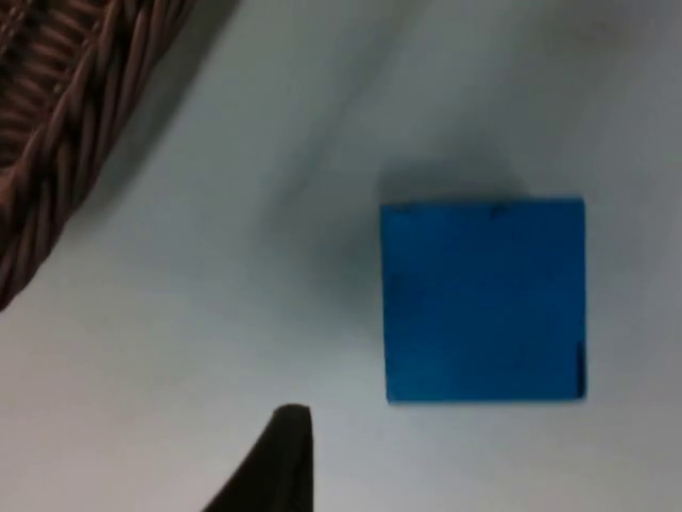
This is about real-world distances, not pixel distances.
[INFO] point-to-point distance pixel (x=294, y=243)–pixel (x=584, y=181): 0.095 m
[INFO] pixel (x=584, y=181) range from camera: 0.207 m
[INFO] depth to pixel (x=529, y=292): 0.161 m
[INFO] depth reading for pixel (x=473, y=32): 0.206 m
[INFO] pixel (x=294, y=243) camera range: 0.215 m
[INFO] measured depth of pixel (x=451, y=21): 0.207 m
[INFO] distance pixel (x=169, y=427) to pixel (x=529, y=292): 0.129 m
